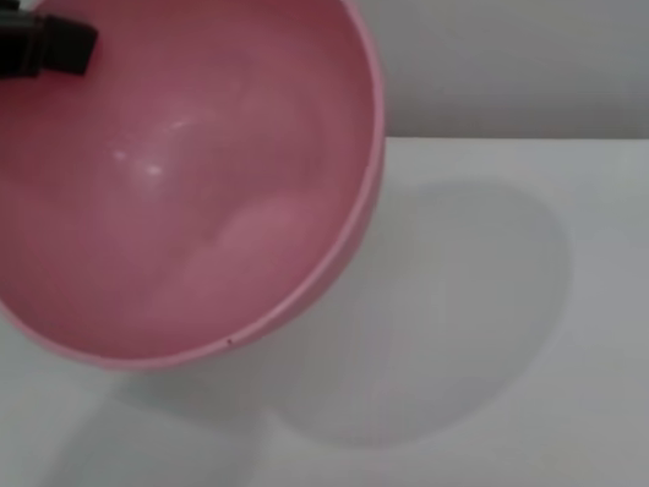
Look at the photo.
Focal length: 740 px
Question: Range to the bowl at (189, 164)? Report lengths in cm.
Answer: 33.3

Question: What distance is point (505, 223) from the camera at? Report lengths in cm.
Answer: 39.2

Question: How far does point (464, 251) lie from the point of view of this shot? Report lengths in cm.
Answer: 39.2

